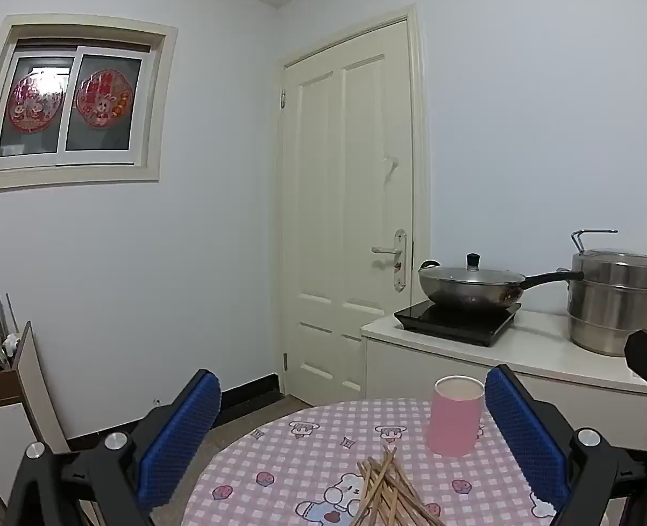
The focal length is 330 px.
Input: The chopsticks at (393,523) is how far from the camera?
(a) 0.593 m
(b) 0.076 m
(c) 0.150 m
(d) 0.299 m
Output: d
Input: The checked worktop at (254,524) is how far from the camera?
(a) 0.305 m
(b) 0.157 m
Output: a
Input: The pink cup at (455,417) is how far from the camera?
(a) 0.637 m
(b) 0.980 m
(c) 0.414 m
Output: c
Input: Pixel (160,369) is how far from the camera?
(a) 1.504 m
(b) 2.290 m
(c) 3.487 m
Output: a
